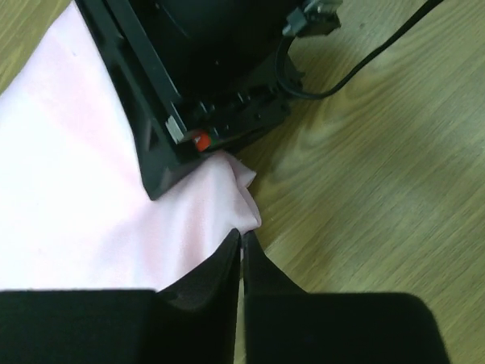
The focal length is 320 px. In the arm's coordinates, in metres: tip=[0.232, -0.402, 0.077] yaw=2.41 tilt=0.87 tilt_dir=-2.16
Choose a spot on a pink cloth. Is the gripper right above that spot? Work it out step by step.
Pink cloth: at (78, 222)
Where the gripper would land: (261, 224)
Offset right in the picture ≈ -0.119 m
Offset up in the picture ≈ 0.002 m
Picture right, in the arm's axes = (cos(yaw), sin(yaw)) = (cos(2.41), sin(2.41)) = (-0.744, 0.668)
Picture up, in the arm's axes = (-sin(yaw), cos(yaw)) = (-0.668, -0.744)
Move = offset right × picture right + offset up × picture up = -0.119 × (-0.744, 0.668) + 0.002 × (-0.668, -0.744) = (0.087, -0.081) m
Goal = tip + move = (0.232, -0.402) + (0.087, -0.081) = (0.319, -0.483) m
Length of the move = √(0.087² + (-0.081)²) = 0.119 m
Lined up (within 0.02 m)? 0.119 ≥ 0.02, so no
